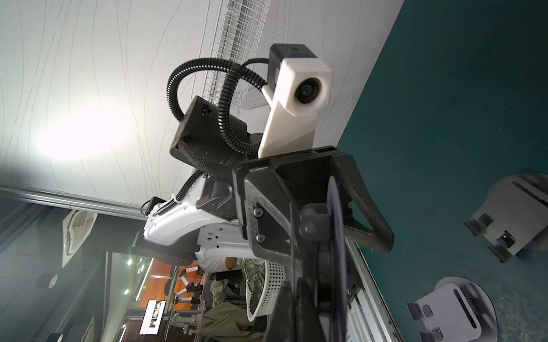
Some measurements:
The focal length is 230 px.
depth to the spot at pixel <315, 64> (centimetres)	14.9
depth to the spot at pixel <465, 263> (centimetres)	30.6
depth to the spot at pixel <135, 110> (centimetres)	65.0
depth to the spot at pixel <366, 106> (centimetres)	61.0
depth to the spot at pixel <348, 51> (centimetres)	61.6
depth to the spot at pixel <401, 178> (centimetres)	44.4
